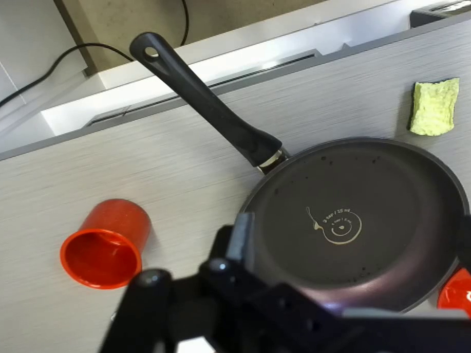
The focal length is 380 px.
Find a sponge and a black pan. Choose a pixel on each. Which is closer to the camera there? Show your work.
Sponge: at (435, 95), depth: about 44.6 cm
Black pan: at (357, 204), depth: about 52.4 cm
Depths: 44.6 < 52.4
Closer to the camera: sponge
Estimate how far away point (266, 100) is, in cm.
45.3
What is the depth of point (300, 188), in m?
0.506
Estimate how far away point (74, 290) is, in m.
0.577
